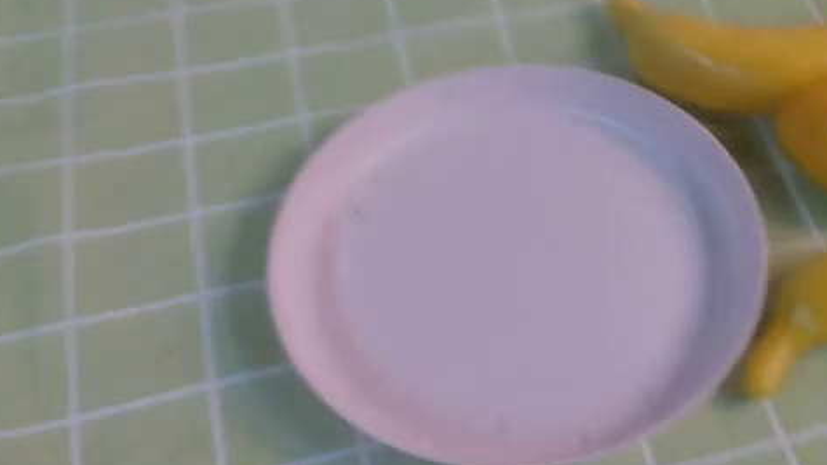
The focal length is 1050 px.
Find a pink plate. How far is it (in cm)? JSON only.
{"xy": [514, 263], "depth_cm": 41.7}
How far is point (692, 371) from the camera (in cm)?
38.5
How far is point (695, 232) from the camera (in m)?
0.42
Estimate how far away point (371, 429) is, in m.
0.36
